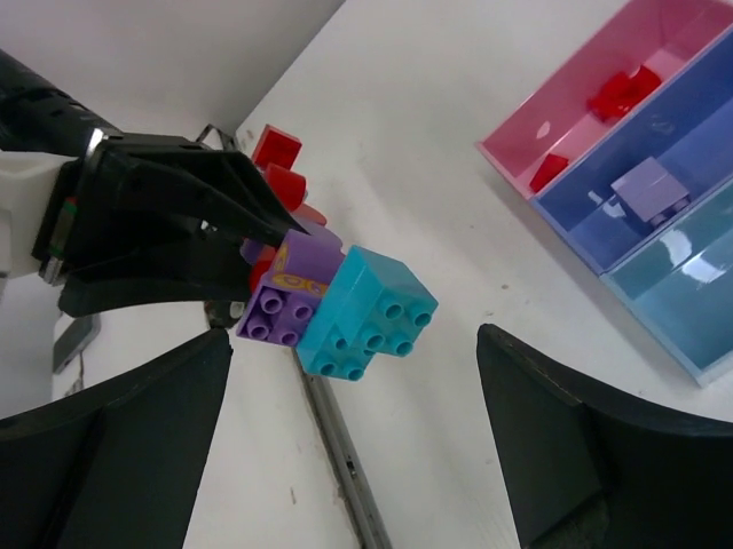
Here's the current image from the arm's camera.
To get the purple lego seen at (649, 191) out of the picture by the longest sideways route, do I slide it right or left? Left.
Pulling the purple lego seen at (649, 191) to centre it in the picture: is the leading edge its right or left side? Left.
